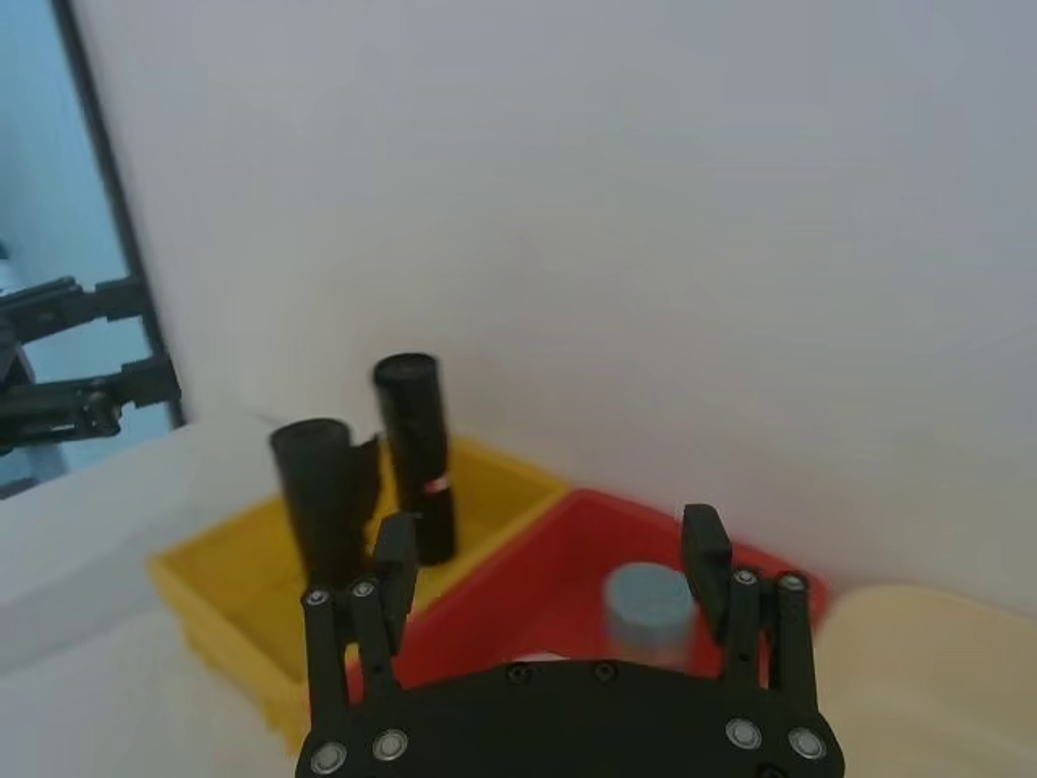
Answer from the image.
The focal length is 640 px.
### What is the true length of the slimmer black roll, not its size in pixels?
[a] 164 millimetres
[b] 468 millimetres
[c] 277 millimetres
[a] 164 millimetres

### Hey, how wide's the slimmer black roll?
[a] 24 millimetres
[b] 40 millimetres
[b] 40 millimetres

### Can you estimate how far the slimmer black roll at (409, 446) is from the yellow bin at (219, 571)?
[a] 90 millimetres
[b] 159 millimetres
[b] 159 millimetres

